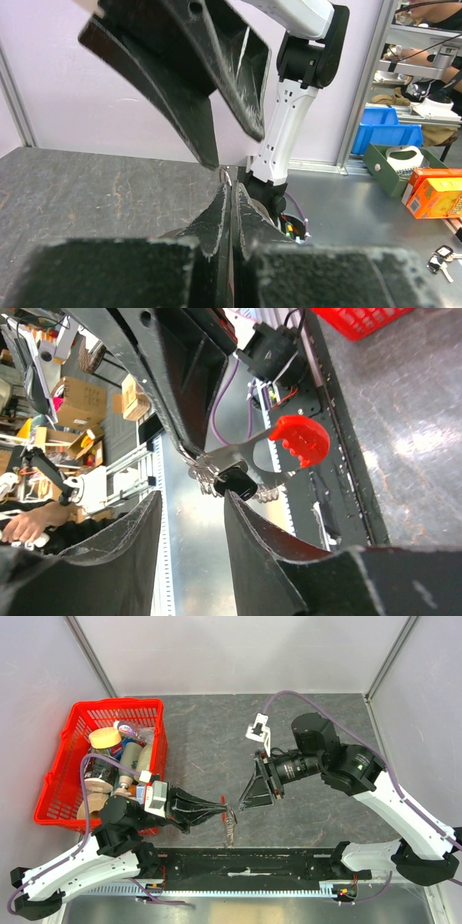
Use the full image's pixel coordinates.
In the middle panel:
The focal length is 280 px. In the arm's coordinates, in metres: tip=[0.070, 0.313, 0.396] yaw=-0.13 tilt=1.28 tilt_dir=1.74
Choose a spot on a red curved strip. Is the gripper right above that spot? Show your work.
Red curved strip: at (302, 437)
Spot straight below the gripper: (375, 523)
Offset right in the picture ≈ 0.043 m (as if seen from straight overhead; perspective puts the point's pixel left of the landing spot)
Offset up in the picture ≈ 0.035 m
Picture right, in the arm's axes = (cos(yaw), sin(yaw)) = (cos(-0.13), sin(-0.13)) = (0.992, -0.130)
Picture up, in the arm's axes = (-sin(yaw), cos(yaw)) = (0.130, 0.992)
Move = offset right · picture right + offset up · picture up = 0.043 · (0.992, -0.130) + 0.035 · (0.130, 0.992) = (0.047, 0.029) m
Goal = tip + move = (0.070, 0.313) + (0.047, 0.029) = (0.117, 0.342) m
Length of the move = √(0.047² + 0.029²) = 0.055 m
Lined up (within 0.02 m)? 0.055 ≥ 0.02, so no
